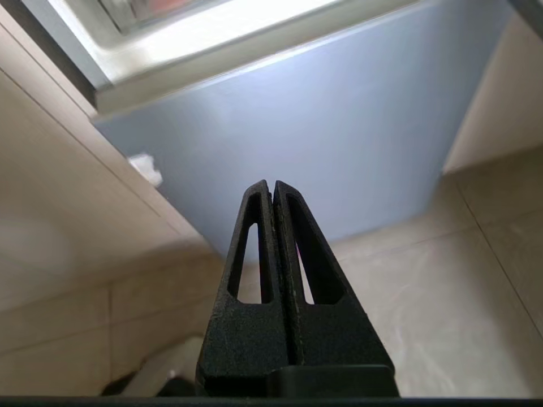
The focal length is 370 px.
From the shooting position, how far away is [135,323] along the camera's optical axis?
118.3 cm

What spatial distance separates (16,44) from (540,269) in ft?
4.341

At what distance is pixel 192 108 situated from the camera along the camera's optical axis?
1.786 feet

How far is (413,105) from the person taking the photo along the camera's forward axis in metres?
0.685

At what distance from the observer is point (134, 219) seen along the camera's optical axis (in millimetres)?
932

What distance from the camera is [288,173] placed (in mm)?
768

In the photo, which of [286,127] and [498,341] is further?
[498,341]

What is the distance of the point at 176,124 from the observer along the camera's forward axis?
0.563 meters

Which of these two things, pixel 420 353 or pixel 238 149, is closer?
pixel 238 149

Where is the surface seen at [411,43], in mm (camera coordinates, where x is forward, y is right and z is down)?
(555, 203, -235)

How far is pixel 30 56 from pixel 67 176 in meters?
0.286

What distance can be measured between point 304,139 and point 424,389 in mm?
770

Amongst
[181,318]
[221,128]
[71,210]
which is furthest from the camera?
[181,318]

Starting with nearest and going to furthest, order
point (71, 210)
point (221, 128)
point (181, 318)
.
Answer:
point (221, 128)
point (71, 210)
point (181, 318)

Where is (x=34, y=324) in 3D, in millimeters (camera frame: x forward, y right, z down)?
(1244, -856, 438)

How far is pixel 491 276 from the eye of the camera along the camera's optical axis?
1.100 meters

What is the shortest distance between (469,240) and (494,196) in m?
0.170

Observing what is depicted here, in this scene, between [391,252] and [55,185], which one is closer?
[55,185]

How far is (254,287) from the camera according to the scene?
1.145 meters

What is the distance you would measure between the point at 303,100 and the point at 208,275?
788 millimetres

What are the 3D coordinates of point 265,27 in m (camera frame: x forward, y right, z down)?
(0.533, -0.010, -0.256)

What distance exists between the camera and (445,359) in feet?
3.376

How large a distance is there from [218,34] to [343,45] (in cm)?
17.8
